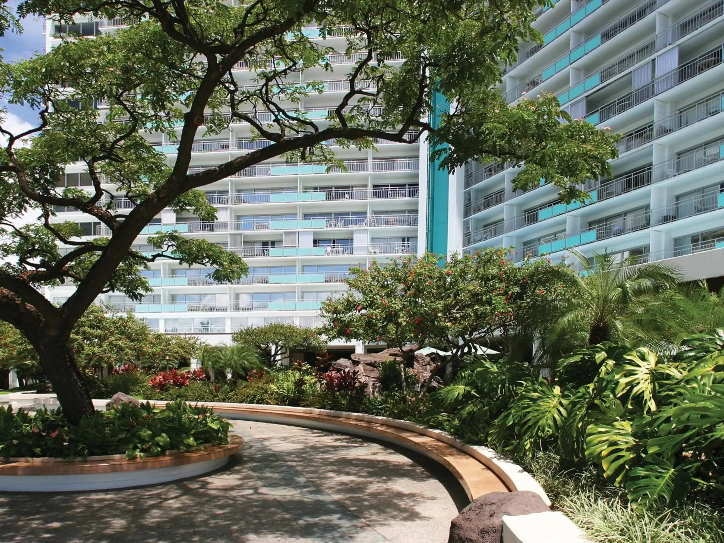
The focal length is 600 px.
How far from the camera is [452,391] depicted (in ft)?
34.7

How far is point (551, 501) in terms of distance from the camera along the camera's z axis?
6.05 meters

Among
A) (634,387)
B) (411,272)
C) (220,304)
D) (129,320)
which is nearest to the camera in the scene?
(634,387)

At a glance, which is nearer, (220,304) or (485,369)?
(485,369)

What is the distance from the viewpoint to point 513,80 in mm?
38147

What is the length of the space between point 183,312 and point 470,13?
120 ft

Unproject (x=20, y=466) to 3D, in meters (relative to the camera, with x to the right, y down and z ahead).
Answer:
(-4.50, 2.57, 7.84)

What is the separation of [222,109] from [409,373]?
2093 cm

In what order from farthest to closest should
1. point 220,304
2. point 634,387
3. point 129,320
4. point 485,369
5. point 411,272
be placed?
point 220,304 → point 129,320 → point 411,272 → point 485,369 → point 634,387

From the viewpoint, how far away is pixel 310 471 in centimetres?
954

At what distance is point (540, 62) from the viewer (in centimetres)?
3591

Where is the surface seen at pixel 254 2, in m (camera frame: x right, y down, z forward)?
(-1.61, -4.00, 8.91)

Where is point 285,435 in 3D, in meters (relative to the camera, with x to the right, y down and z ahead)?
(-1.77, 3.78, 13.82)

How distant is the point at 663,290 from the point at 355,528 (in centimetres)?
720

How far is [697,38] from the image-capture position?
24962 millimetres

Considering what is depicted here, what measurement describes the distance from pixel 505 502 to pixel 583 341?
624 cm

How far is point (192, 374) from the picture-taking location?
70.4ft

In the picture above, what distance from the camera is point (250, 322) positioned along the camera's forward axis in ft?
137

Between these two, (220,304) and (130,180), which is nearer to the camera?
(130,180)

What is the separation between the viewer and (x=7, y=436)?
8364 mm

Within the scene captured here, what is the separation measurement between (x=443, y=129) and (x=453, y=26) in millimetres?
1407

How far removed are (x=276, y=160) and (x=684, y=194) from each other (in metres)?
27.2
